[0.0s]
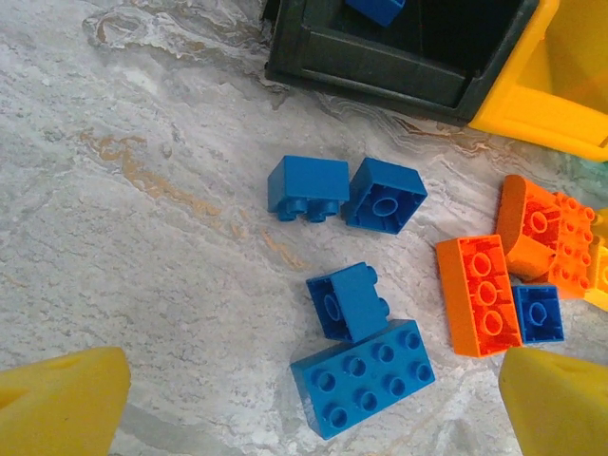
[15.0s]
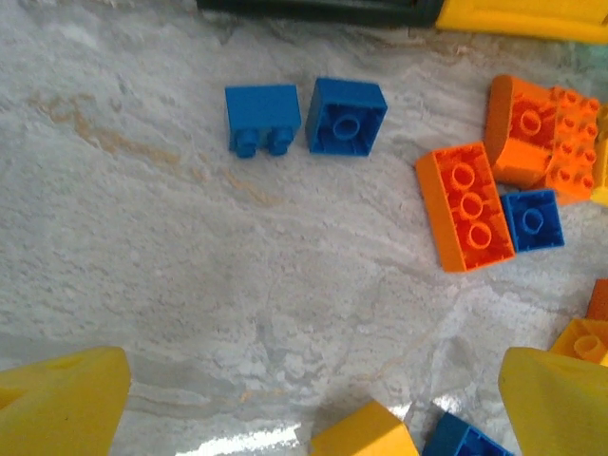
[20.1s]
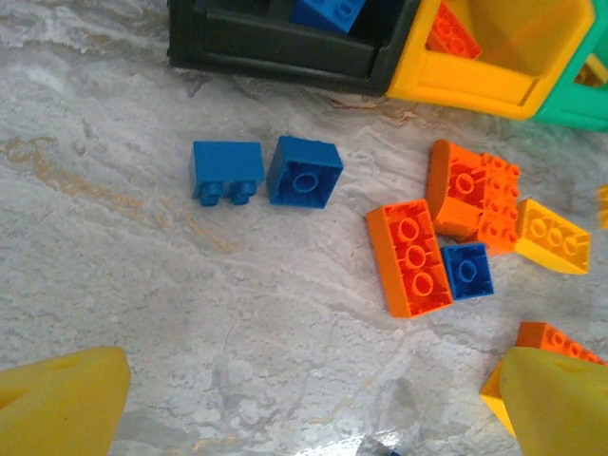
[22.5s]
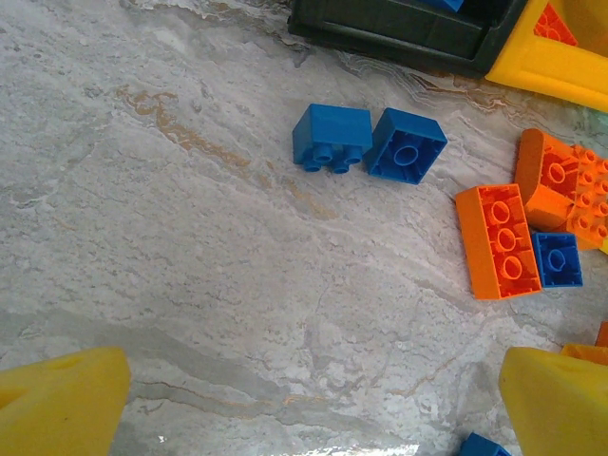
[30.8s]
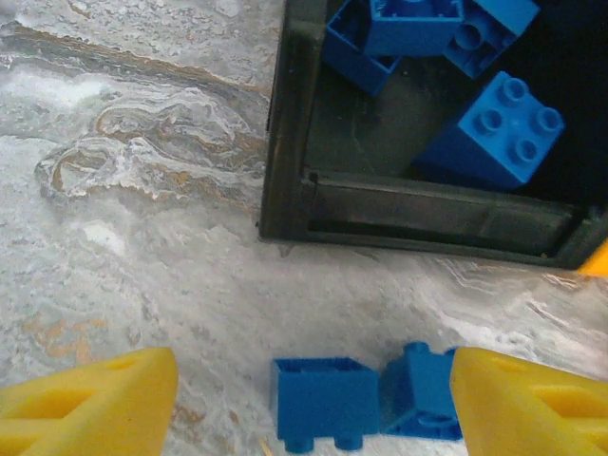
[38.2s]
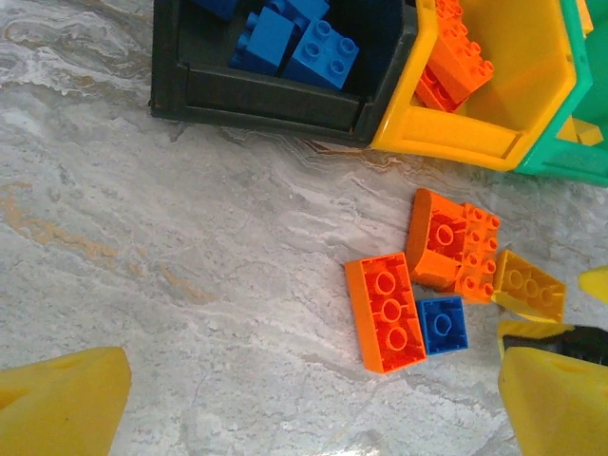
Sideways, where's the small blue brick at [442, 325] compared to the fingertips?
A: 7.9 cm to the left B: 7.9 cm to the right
B: 7.9 cm to the right
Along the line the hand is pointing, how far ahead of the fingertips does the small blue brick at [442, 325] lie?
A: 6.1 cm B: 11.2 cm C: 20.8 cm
B: 11.2 cm
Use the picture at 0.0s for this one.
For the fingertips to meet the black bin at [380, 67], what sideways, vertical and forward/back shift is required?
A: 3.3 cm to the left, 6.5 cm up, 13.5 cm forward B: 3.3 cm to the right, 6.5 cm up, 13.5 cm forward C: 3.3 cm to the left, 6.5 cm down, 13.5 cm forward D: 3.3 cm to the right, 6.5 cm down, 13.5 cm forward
B: 3.3 cm to the right, 6.5 cm up, 13.5 cm forward
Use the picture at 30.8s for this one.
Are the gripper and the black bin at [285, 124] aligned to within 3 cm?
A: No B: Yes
A: No
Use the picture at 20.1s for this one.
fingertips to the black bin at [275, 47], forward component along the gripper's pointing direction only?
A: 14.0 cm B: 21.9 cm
A: 14.0 cm
